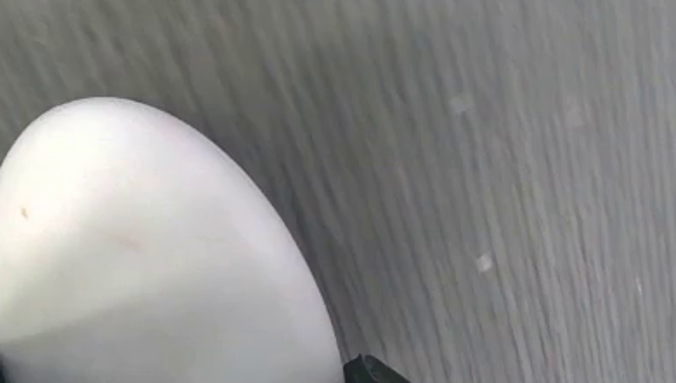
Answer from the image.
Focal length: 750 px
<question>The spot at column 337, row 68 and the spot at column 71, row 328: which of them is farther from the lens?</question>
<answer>That's the spot at column 337, row 68.</answer>
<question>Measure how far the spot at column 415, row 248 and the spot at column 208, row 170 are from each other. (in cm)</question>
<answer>Best guess: 5.6 cm.</answer>
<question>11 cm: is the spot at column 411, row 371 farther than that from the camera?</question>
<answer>Yes.</answer>
